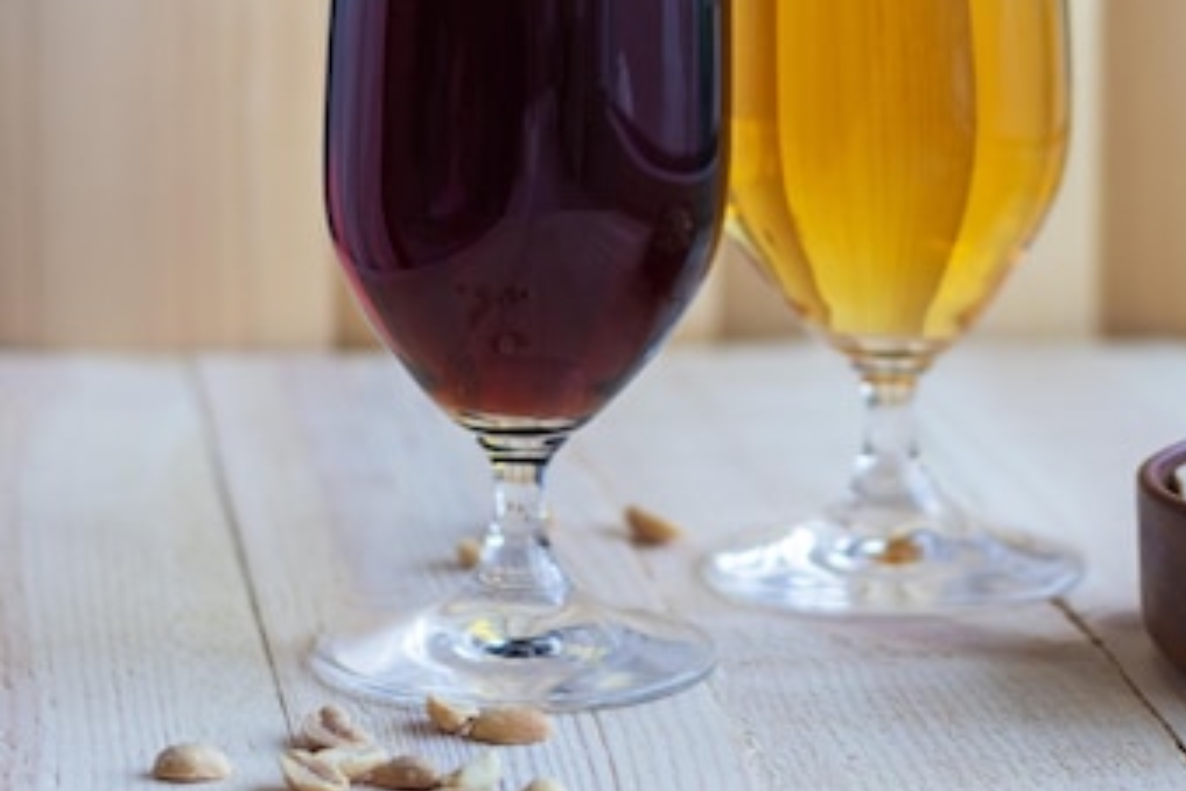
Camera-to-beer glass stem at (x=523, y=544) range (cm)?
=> 99.1cm
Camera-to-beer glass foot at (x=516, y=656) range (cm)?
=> 97.8cm
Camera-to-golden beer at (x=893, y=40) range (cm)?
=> 100.4cm
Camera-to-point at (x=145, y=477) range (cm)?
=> 112.0cm
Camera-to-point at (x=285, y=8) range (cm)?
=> 124.6cm
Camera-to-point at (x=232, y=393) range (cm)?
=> 120.3cm
